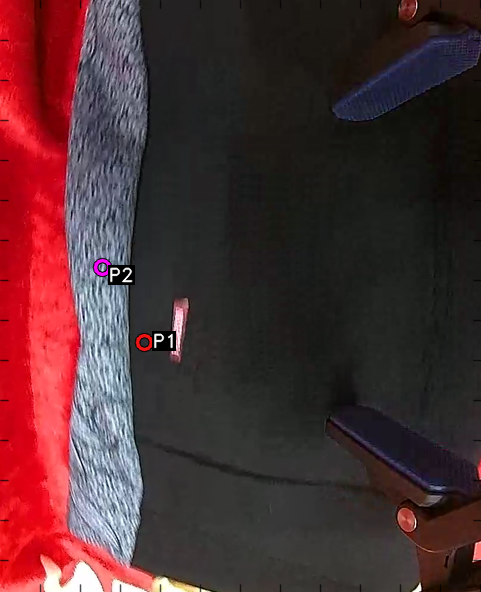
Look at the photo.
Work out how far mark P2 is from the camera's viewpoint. About 0.144 m from the camera.
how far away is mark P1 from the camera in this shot Looks like 0.151 m.
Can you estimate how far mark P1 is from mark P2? Close to 0.036 m.
